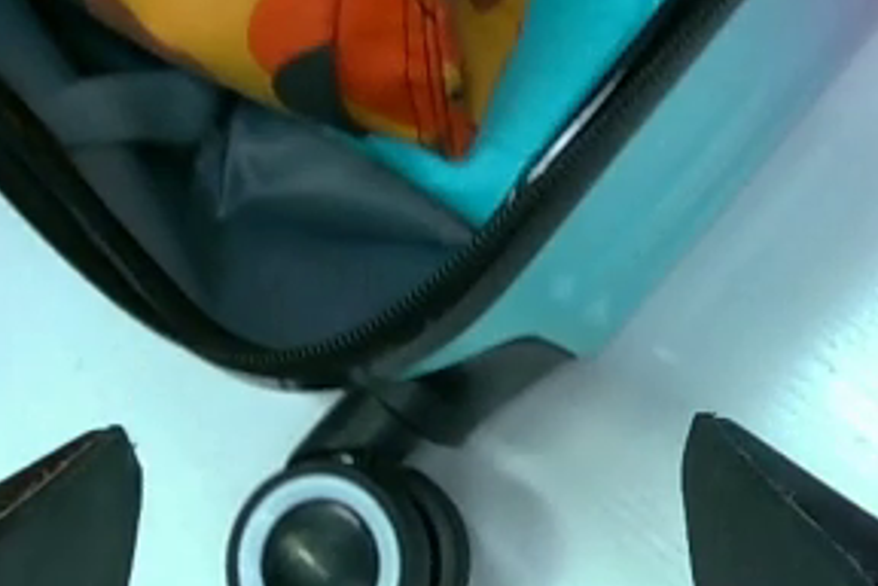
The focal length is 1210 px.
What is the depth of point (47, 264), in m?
0.444
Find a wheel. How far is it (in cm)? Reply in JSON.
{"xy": [346, 550], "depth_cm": 30.7}
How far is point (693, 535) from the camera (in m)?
0.146
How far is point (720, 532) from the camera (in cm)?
13.1
